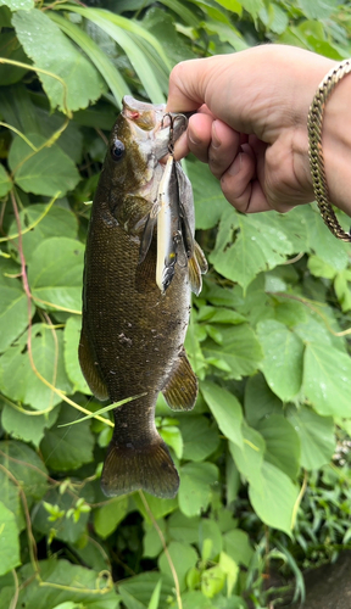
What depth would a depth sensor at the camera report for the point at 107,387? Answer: The point at 107,387 sits about 46.5 cm away.
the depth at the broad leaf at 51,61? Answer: 59.0 cm or so.
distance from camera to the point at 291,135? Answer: It's about 47.4 cm away.
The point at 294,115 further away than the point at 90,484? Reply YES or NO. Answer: NO
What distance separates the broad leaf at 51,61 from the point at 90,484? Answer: Just about 43.5 cm.
